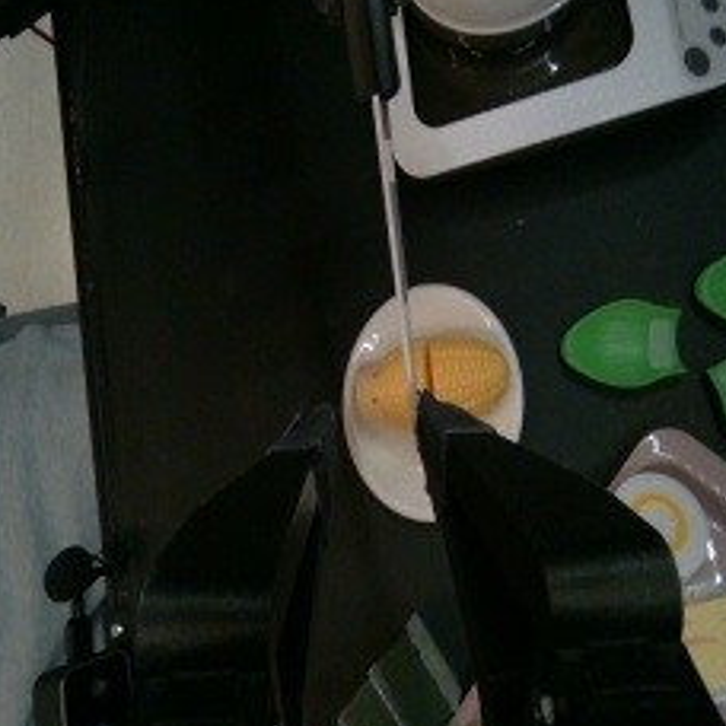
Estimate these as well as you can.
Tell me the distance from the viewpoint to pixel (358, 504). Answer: Around 318 mm.
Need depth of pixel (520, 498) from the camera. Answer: The depth is 90 mm.
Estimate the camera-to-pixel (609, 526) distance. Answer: 79 mm.
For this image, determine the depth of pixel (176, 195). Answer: That's 397 mm.
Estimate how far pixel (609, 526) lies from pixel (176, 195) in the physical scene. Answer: roughly 389 mm
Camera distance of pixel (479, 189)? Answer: 331 mm, roughly.
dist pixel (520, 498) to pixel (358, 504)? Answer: That's roughly 236 mm.
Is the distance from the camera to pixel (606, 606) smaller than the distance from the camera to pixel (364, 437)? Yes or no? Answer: Yes
